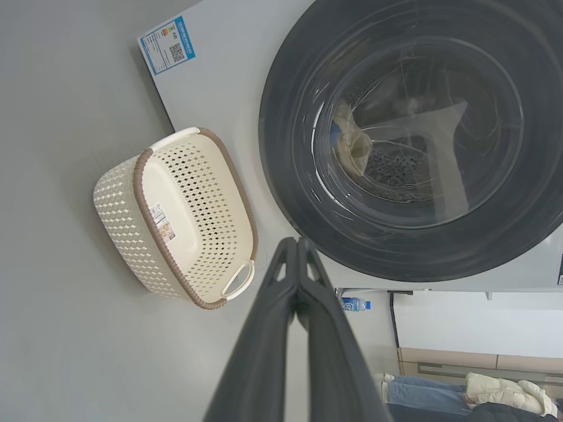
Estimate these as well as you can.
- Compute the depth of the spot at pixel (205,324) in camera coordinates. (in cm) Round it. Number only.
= 63
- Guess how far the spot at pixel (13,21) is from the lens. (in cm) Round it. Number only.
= 37
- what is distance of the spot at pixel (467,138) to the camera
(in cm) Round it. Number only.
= 41
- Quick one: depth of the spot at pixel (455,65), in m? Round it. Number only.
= 0.37
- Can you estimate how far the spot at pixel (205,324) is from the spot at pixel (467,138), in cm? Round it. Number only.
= 61
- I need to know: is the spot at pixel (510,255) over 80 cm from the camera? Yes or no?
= No
